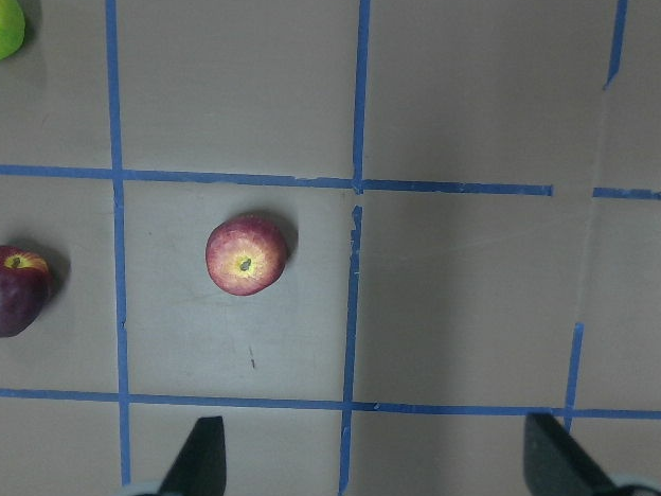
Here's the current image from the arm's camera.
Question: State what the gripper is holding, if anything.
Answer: Nothing; it is empty.

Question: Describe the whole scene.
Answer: A pale grey surface is divided into a grid by blue lines, some of which have gaps. A round red fruit sits in one of the cells, with a dark red fruit and a bright green object partly cut off at the left edge. Two dark gripper fingers show at the bottom of the photo, and the cells on the right are empty.

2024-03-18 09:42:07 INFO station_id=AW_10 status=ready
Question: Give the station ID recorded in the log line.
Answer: AW_10

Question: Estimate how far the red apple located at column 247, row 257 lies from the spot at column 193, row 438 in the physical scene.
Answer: ~0.314 m

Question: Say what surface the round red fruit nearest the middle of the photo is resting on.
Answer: It is resting on a pale grey surface marked with blue lines.

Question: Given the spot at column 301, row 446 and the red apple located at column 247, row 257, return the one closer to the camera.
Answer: The red apple located at column 247, row 257 is in front.

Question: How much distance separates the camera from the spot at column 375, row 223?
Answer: Maybe 0.499 m.

